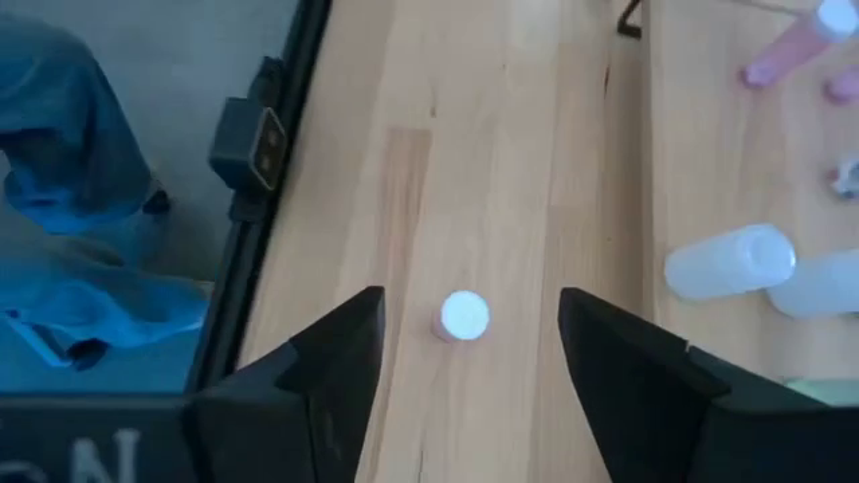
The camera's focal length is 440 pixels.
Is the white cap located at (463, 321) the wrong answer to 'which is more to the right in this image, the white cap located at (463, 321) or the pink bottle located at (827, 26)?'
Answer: Yes
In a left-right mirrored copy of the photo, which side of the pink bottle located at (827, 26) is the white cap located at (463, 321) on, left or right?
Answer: Right
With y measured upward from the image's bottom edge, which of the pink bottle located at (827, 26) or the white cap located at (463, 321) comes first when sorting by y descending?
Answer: The pink bottle
